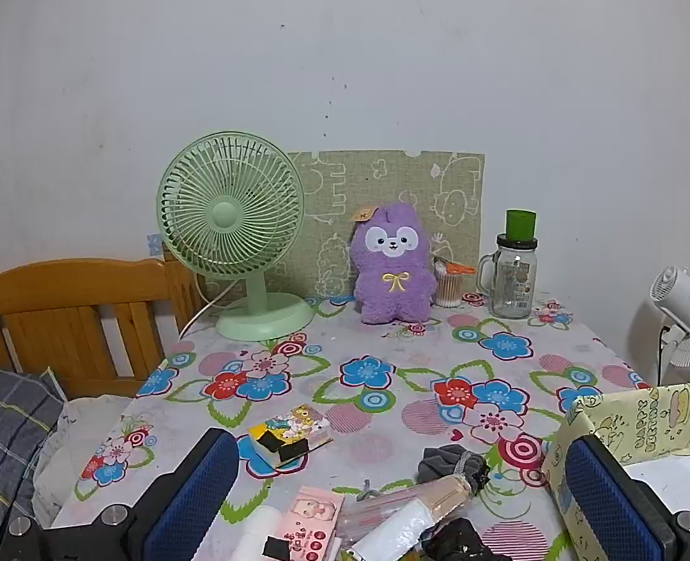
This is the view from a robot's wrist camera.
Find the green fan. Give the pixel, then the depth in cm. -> <230, 225>, 52 cm
